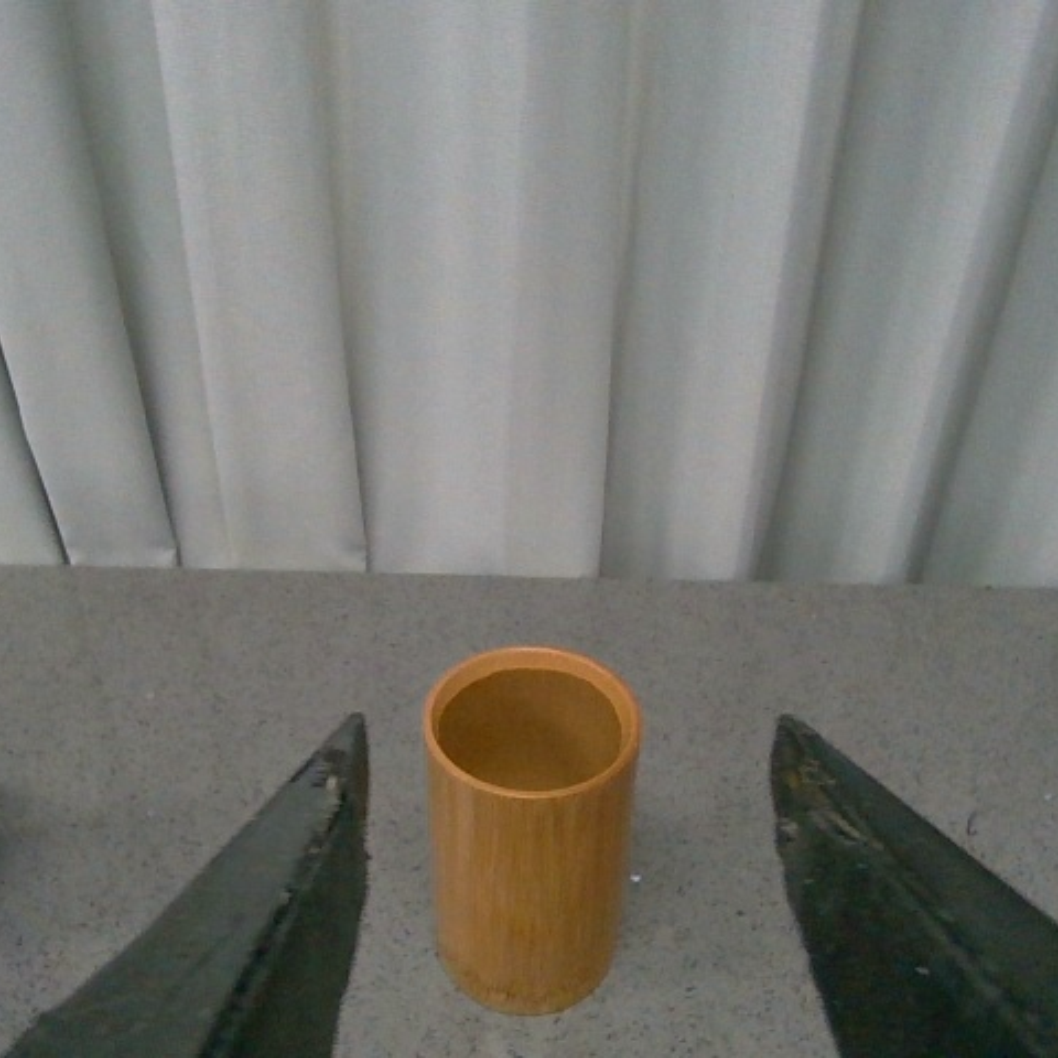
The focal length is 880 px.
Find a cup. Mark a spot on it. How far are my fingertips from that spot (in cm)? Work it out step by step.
Where the fingertips would meet: pixel (550, 736), depth ≈ 10.0 cm
Cup: pixel (532, 728), depth ≈ 37.1 cm
Forward = object depth − fingertip depth = 37.1 − 10.0 = 27.1 cm
Right of the fingertips ≈ 1.3 cm
Down from the fingertips ≈ 5.7 cm
Straight-line distance = √(forward² + right² + down²) = √(27.1² + 1.3² + 5.7²) = 27.7 cm
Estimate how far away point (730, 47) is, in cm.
48.3
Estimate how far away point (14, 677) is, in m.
0.54
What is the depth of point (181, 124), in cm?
47.8
